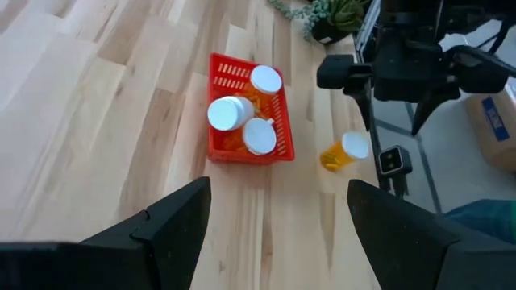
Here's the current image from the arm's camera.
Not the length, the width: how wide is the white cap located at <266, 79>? 4.5 centimeters.
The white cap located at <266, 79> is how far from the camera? 36.4 centimeters.
